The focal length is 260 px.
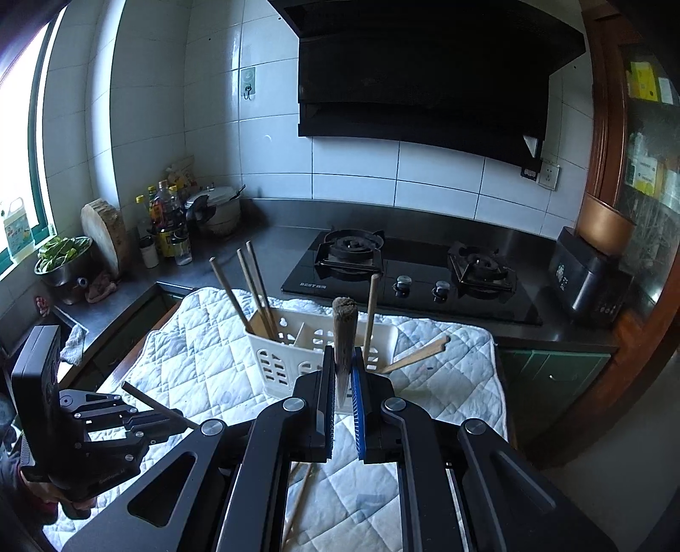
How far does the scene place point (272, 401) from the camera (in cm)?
38.9

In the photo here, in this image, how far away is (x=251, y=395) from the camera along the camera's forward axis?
0.393 m

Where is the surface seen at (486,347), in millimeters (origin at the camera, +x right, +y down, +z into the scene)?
(312, 122, 481)

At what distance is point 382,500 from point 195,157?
137.9 cm

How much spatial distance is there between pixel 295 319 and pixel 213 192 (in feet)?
2.659

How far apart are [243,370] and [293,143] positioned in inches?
33.72

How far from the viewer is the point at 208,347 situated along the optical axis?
0.475 meters

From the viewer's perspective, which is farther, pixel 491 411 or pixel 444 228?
pixel 444 228

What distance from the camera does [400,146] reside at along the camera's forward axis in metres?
0.833

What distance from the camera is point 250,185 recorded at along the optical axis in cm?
103.3

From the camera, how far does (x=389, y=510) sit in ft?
0.794

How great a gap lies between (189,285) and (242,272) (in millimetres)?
172

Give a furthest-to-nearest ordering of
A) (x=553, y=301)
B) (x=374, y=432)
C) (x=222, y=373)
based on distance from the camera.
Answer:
(x=553, y=301)
(x=222, y=373)
(x=374, y=432)

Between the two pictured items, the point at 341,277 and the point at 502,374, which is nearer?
the point at 502,374

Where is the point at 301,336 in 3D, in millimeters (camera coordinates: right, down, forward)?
(-51, 66, 357)

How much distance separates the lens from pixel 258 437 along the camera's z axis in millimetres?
62

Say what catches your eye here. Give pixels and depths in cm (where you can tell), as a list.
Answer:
- pot (217, 210): 89.6 cm
- black appliance (587, 276)
- holder (281, 357): 32.1 cm
- gas stove (408, 272)

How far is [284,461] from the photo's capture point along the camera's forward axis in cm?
5.8
